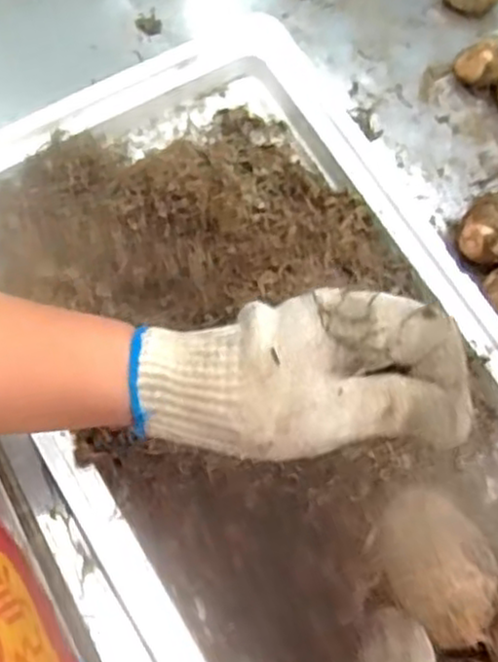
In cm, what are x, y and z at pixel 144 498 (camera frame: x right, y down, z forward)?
(-6.3, 10.2, 43.9)

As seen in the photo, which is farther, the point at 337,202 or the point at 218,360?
the point at 337,202

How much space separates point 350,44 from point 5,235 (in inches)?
12.60

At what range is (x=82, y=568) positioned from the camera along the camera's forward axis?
455 mm

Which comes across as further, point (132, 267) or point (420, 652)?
point (132, 267)

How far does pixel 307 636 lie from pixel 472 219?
0.30 metres

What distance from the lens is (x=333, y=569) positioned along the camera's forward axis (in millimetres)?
415

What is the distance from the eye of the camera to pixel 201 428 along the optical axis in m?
0.30

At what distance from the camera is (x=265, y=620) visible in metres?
0.43

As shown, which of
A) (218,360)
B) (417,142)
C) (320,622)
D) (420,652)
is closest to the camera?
(420,652)

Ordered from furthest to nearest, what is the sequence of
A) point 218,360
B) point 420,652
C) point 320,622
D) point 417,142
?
point 417,142, point 320,622, point 218,360, point 420,652

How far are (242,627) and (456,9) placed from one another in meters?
0.51

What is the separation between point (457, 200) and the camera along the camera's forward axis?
0.57 metres

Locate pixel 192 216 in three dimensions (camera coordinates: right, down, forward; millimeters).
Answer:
(-36, -72, 462)

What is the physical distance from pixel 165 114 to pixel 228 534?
0.30 meters

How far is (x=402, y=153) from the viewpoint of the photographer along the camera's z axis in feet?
1.87

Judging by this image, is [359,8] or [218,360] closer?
[218,360]

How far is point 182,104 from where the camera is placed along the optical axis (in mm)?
540

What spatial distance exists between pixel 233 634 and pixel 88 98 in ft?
1.19

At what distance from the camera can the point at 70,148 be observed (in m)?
0.49

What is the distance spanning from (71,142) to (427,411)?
0.32 meters

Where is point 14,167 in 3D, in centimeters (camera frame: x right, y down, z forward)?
(-15.9, -11.0, 48.8)

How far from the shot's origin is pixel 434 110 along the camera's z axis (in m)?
0.59
